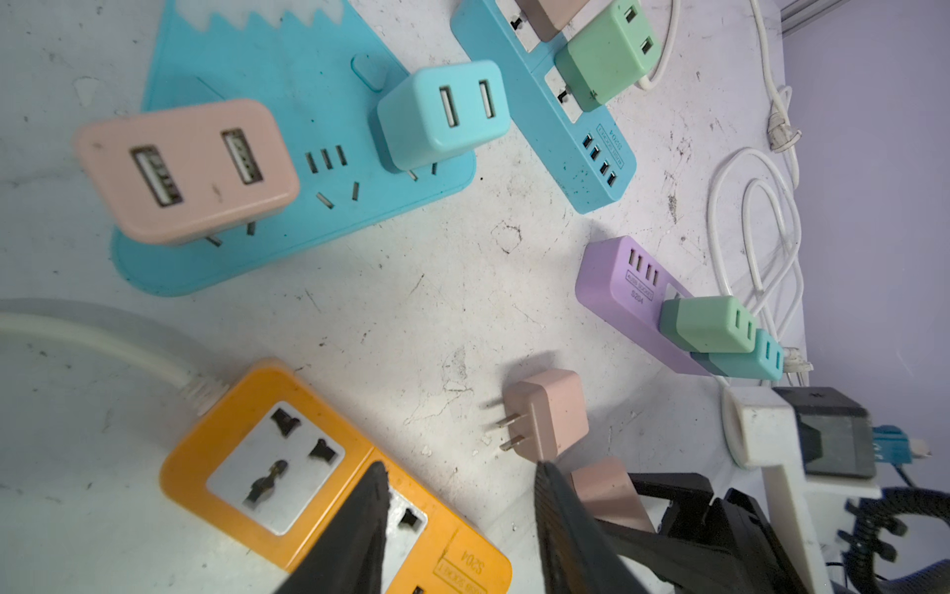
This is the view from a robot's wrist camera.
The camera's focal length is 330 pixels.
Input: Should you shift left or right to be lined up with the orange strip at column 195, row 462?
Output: left
